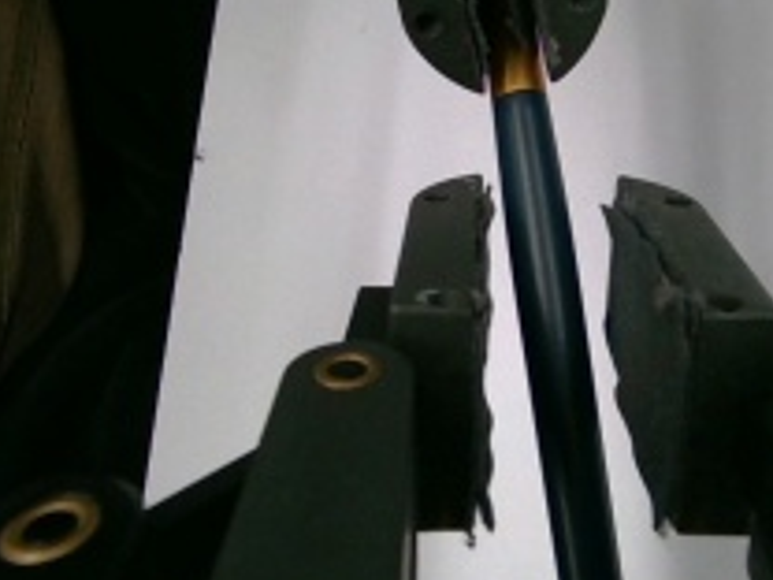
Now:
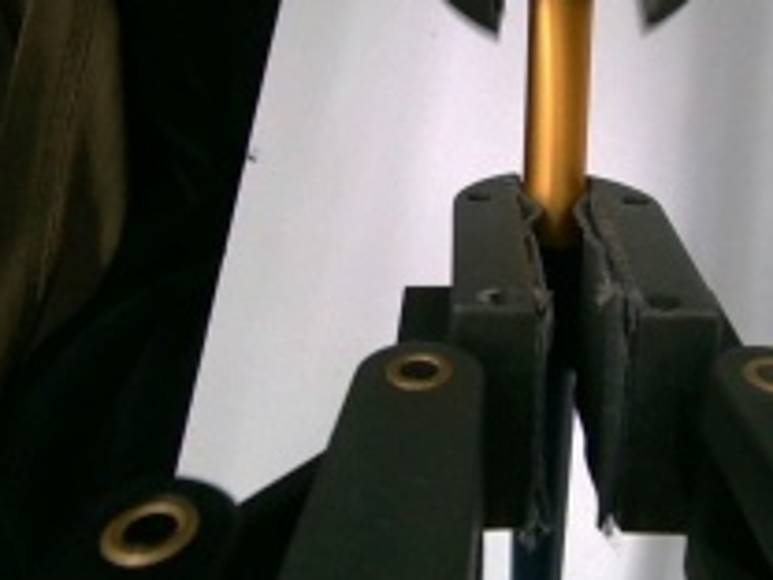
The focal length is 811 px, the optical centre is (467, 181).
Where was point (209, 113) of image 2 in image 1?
[160, 129]
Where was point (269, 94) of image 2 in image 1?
[210, 99]
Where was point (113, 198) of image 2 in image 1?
[71, 219]
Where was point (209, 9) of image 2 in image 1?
[152, 28]
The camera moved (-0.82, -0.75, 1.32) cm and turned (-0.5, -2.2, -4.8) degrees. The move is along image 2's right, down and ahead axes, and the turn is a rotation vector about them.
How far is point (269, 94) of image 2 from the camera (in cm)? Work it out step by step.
Match in image 1: (210, 99)
Lens distortion: small
Corrected for the turn = (210, 99) rotated by (0.5, 2.2, 4.8) degrees = (252, 73)
Parallax in y = 73 − 94 = -21 px
Pixels from centre = 73 − 181 = -108 px
Depth = (focal length × move down − pixels from centre × move ahead) ÷ parallax = (811 × (-0.75) − (-108) × 1.32) ÷ (-21) = (-608.25 − (-142.56)) ÷ (-21) = -465.69 ÷ (-21) = 22.2 cm
